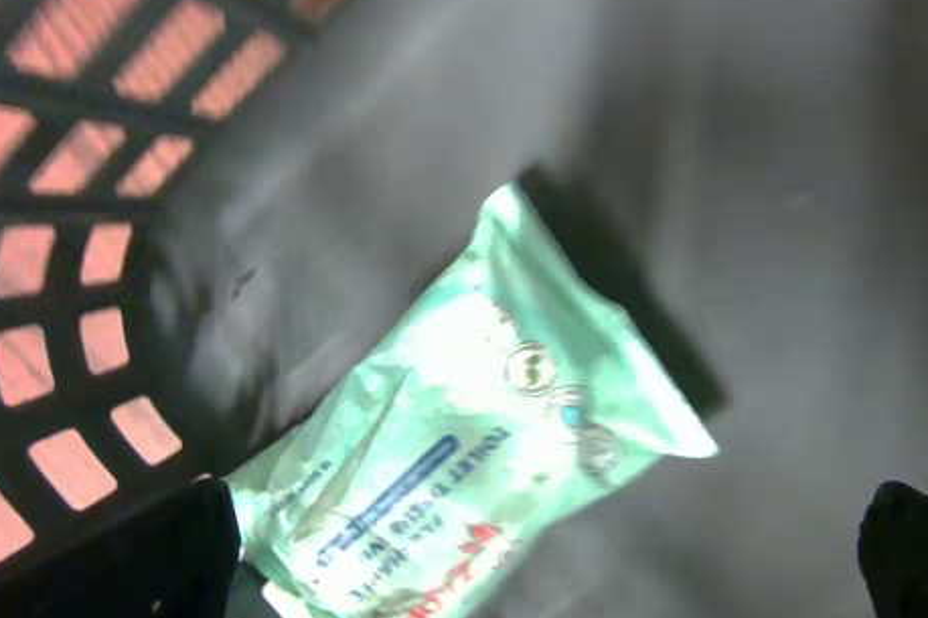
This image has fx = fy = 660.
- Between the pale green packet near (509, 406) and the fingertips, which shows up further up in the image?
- The pale green packet near (509, 406)
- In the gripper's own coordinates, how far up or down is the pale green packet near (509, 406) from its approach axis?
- Down by 1.1 in
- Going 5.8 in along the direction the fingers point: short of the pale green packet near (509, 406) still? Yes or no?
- No
